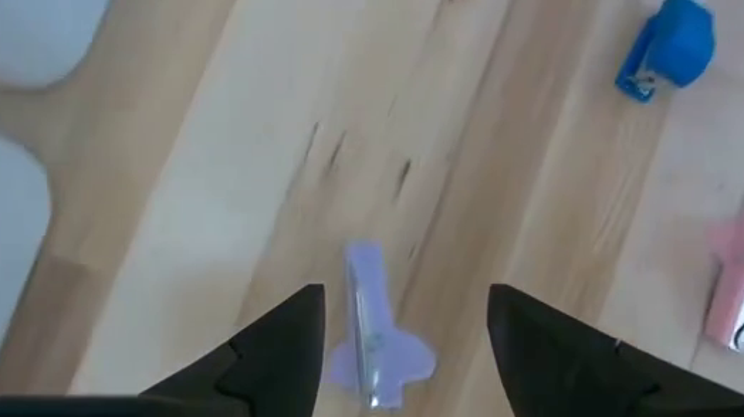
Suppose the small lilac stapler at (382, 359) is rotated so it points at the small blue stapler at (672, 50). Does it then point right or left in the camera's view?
Right
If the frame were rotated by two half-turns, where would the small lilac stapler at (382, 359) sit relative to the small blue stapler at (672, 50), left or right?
Left
